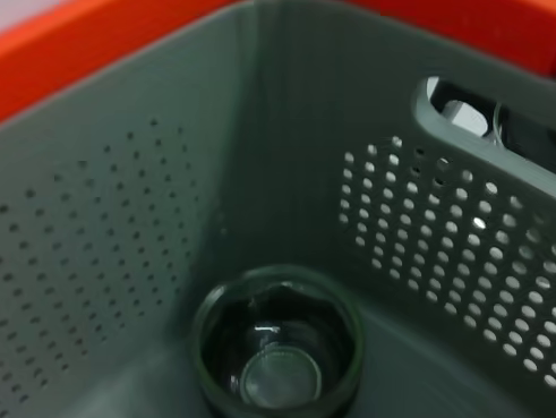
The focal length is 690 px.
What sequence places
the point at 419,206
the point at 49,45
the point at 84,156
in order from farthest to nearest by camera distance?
1. the point at 419,206
2. the point at 84,156
3. the point at 49,45

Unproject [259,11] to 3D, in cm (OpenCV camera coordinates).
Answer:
(-0.7, -7.3, 25.8)

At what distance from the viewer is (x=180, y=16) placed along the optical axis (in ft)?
0.774

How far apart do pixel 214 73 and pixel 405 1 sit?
0.076 m

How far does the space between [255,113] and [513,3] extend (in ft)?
0.385

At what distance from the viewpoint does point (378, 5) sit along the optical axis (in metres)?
0.237

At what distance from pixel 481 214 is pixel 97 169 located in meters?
0.148

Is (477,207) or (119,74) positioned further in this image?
(477,207)

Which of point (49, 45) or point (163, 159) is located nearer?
point (49, 45)

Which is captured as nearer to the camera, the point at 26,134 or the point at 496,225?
the point at 26,134

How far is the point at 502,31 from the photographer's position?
0.697 ft

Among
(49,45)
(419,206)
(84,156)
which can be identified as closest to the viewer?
(49,45)

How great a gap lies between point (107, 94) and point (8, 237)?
60 mm

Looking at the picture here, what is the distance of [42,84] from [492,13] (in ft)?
0.456

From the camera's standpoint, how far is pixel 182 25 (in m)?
0.239

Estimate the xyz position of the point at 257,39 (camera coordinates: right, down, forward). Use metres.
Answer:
(-0.008, -0.065, 0.265)

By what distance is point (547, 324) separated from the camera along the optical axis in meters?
0.283

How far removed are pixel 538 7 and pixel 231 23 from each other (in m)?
0.106

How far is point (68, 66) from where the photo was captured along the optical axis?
0.218 metres

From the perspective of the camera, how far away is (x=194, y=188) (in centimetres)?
29.4

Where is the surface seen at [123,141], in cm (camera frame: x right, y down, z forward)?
(-5.6, -2.5, 25.1)

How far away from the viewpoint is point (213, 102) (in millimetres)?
271

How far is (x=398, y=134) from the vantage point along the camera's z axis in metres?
0.272
